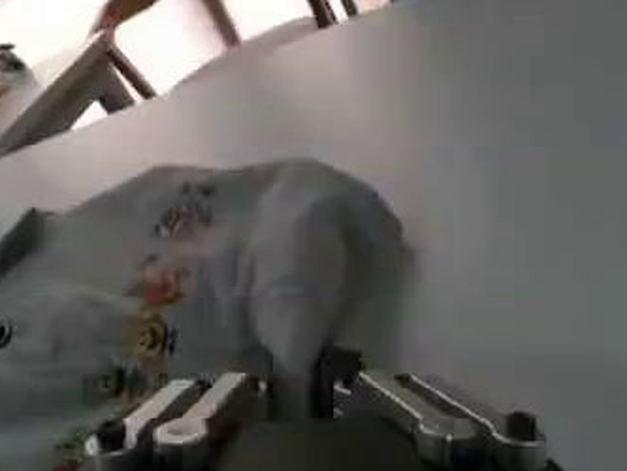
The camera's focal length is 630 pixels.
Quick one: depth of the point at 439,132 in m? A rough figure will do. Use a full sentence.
From the viewpoint of this photo, the point at 439,132 is 0.31 m away.
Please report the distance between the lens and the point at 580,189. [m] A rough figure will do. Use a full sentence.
From where the picture was taken, the point at 580,189 is about 0.24 m away.
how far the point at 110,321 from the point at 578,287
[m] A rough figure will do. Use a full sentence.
Measured point to point, the point at 110,321 and the point at 578,287 are 0.18 m apart.
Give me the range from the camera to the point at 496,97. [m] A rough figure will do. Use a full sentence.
The camera is separated from the point at 496,97 by 0.31 m.
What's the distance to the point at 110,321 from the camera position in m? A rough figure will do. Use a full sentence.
The scene depth at the point at 110,321 is 0.26 m.
